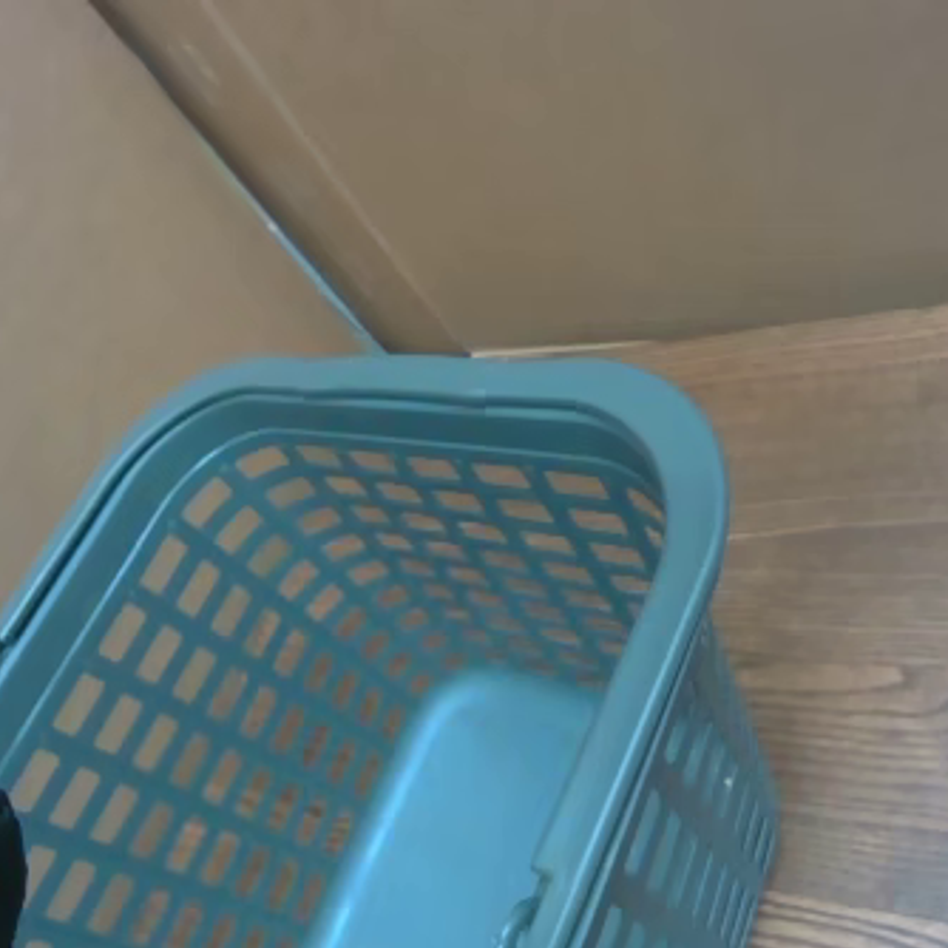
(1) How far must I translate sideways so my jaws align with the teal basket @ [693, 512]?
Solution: Right: 6 cm
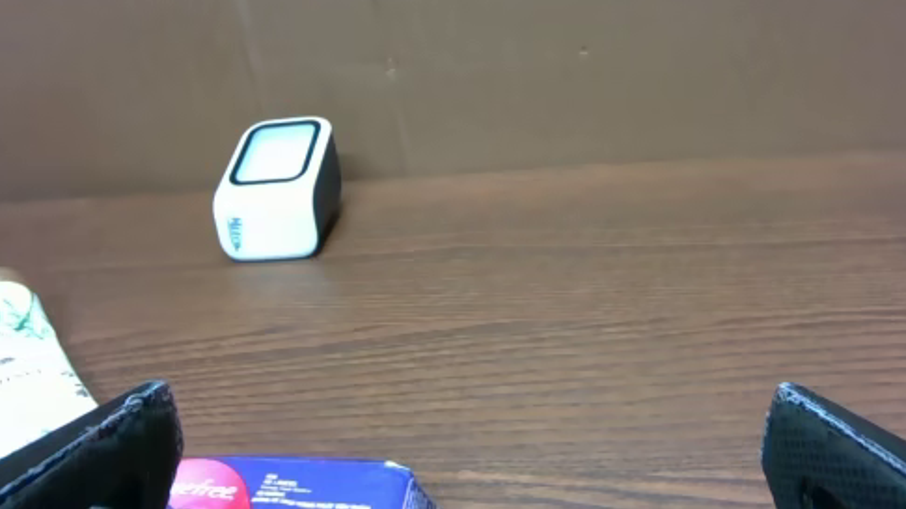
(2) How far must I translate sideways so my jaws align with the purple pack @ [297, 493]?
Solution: Left: 7 cm
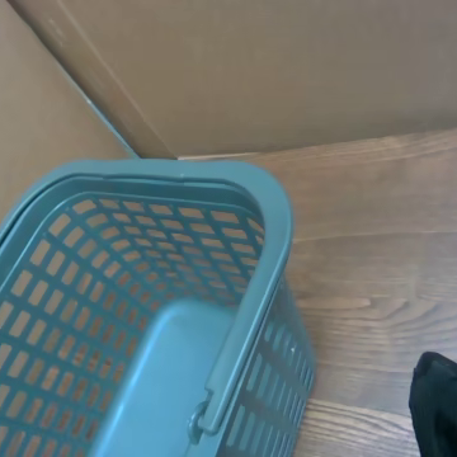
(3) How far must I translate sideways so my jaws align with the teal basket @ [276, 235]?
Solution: Right: 6 cm
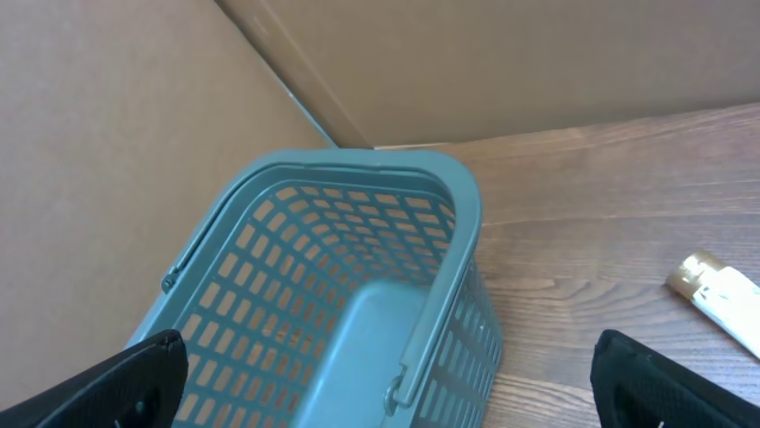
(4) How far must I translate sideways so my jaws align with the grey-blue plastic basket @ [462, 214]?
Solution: Right: 5 cm
